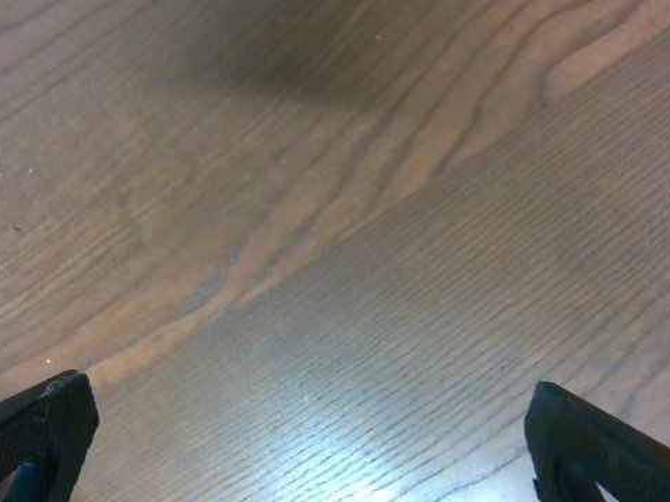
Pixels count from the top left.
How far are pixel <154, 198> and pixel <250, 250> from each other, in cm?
7.3 centimeters
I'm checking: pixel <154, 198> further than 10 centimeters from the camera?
Yes
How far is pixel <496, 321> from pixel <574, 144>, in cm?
11.5 centimeters
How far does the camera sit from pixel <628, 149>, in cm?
27.6 centimeters
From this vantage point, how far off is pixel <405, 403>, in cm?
28.1 centimeters
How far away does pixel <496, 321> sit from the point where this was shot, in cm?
27.9 centimeters
